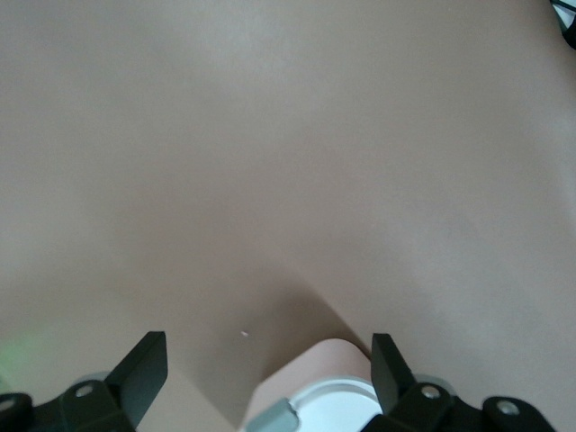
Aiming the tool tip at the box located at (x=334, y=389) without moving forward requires 2.2 in to the right and 5.5 in down.
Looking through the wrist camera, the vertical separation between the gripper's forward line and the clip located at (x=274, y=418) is 6.9 in down.
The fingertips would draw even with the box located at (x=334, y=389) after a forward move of 7.8 in.
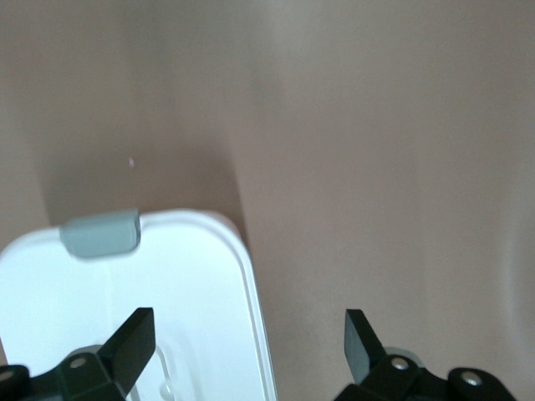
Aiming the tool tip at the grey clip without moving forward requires 5.1 in to the left and 1.2 in up.
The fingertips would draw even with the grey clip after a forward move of 4.1 in.
